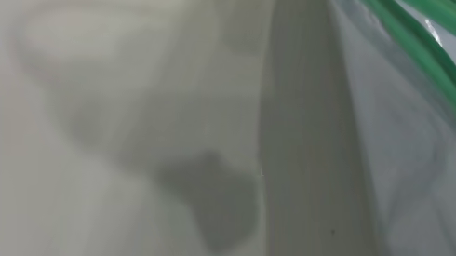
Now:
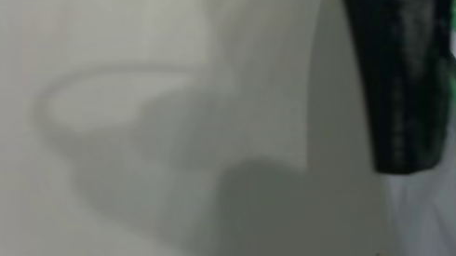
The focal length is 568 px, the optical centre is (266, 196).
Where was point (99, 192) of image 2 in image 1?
[68, 137]
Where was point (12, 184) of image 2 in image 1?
out of view
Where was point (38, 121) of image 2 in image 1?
[13, 61]
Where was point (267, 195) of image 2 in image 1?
[234, 162]
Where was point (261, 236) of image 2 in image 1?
[224, 200]
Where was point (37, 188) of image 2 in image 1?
[5, 124]
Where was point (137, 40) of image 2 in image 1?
[121, 0]
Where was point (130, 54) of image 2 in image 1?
[113, 12]
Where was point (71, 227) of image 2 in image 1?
[36, 166]
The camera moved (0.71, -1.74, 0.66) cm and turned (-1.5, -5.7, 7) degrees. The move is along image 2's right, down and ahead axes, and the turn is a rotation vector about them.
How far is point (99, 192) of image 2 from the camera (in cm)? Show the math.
Match in image 1: (68, 137)
Lens distortion: small
With the camera's turn undone = (68, 137) rotated by (1.5, 5.7, -7) degrees = (123, 144)
Disparity in y = 144 - 192 = -48 px
Pixels from centre = 144 - 196 = -52 px
Depth = (focal length × move down - pixels from centre × move ahead) / disparity = (568 × (-1.74) - (-52) × 0.66) / (-48) = (-988.32 - (-34.32)) / (-48) = -954 / (-48) = 19.9 cm
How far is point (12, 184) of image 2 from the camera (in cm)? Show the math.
Match in image 1: out of view, so can't triangulate
Depth ≈ 20.0 cm
